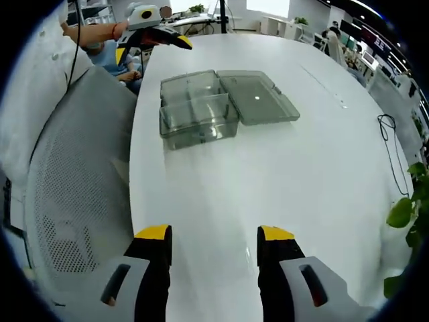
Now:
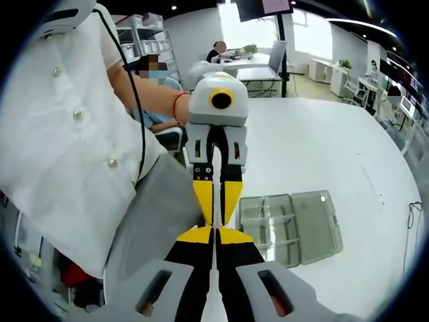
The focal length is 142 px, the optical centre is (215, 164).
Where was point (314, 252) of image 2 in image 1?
[258, 116]
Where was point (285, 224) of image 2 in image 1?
[217, 100]
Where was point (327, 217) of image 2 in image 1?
[267, 90]
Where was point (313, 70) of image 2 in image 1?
[265, 26]
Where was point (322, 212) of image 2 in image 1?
[259, 86]
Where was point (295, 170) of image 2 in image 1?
[226, 67]
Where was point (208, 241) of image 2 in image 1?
on the gripper
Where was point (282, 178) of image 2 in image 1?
hidden
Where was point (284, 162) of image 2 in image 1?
[214, 64]
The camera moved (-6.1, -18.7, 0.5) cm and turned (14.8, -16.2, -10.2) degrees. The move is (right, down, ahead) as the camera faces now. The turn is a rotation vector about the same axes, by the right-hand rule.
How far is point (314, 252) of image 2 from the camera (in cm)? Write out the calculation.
In image 1: (258, 116)
Lens distortion: too large to triangulate
Depth ~ 19.5 cm
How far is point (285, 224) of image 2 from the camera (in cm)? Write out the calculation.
In image 1: (217, 100)
Lens distortion: too large to triangulate
Depth ~ 27.5 cm
